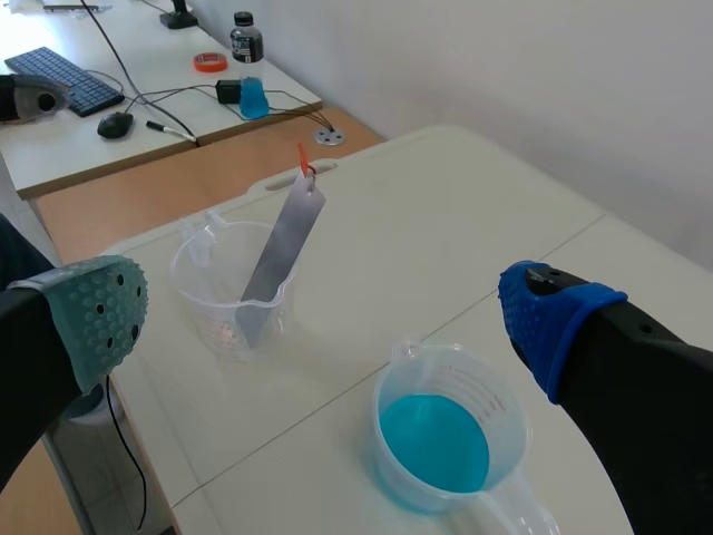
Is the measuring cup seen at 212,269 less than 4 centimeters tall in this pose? No
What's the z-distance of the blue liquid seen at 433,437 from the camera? 30.7 centimeters
